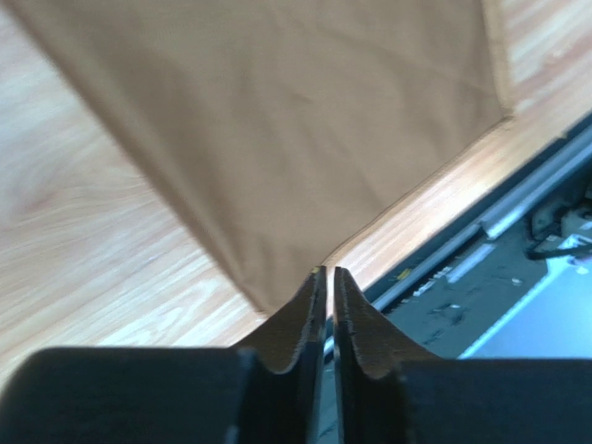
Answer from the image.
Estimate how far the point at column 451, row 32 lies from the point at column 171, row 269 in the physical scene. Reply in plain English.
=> The distance is about 22.8 cm.
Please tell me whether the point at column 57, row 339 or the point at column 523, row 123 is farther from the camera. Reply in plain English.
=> The point at column 523, row 123 is further.
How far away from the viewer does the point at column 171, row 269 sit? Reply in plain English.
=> I'd say 22.9 cm.
